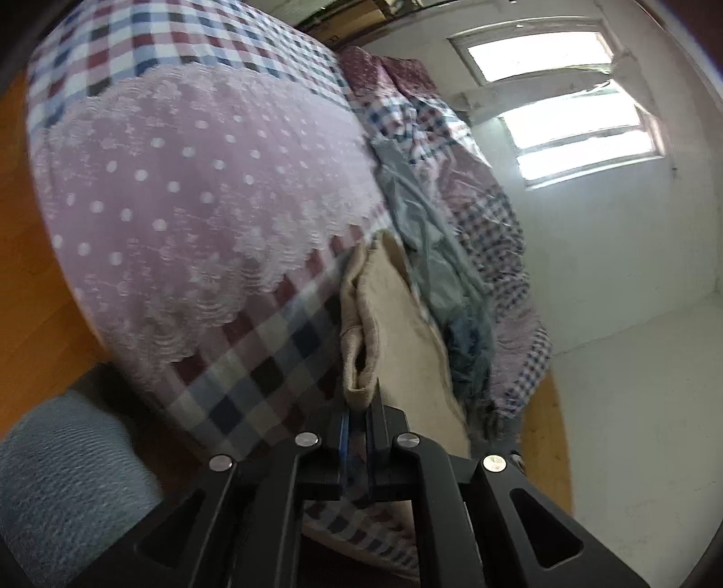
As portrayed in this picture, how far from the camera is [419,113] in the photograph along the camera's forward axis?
79.2cm

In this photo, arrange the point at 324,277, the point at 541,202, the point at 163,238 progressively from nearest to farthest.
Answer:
the point at 163,238 → the point at 324,277 → the point at 541,202

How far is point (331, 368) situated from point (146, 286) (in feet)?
0.566

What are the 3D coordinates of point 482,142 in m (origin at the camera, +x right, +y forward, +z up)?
(0.658, 1.134, 0.887)

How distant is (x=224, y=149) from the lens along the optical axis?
181 mm

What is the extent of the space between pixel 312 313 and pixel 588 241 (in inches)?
68.69

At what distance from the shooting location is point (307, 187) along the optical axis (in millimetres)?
260

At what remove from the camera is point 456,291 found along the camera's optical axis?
0.640 meters

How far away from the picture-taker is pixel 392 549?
31.3 cm

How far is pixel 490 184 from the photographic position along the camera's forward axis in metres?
0.922

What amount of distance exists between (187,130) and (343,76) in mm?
677

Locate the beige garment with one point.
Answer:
(398,335)

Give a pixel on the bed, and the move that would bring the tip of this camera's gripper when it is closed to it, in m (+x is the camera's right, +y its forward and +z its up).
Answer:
(190, 190), offset (-0.121, 0.033, 0.125)

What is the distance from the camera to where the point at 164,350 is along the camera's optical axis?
0.159 meters

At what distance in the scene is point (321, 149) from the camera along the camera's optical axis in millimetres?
301

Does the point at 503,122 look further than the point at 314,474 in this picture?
Yes

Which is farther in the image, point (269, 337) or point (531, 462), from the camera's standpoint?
point (531, 462)

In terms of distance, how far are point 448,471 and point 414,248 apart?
538 mm

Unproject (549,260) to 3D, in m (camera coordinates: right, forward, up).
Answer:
(1.145, 1.339, 0.315)
